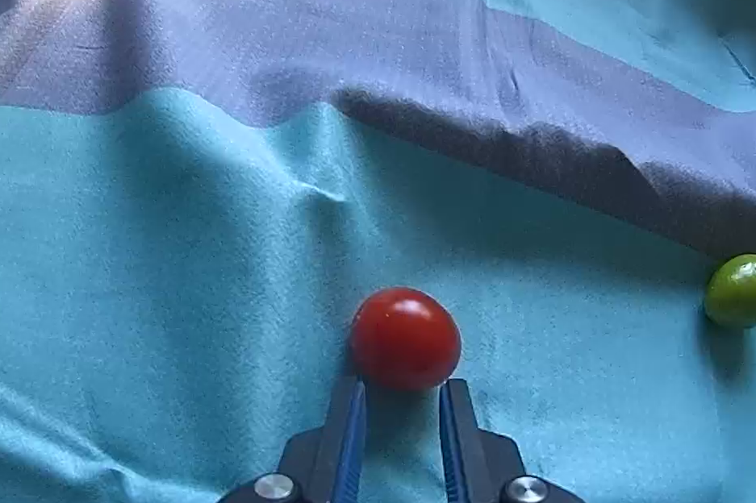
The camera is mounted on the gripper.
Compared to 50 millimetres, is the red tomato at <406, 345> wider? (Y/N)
N
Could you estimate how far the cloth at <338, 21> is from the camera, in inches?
Estimated at 9.0 inches.
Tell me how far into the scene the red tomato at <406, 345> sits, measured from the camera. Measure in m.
Approximately 0.132 metres.
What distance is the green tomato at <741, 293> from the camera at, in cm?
Looks like 17.8 centimetres.
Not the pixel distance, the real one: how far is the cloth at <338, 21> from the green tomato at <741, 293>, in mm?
Somewhere around 231 millimetres.
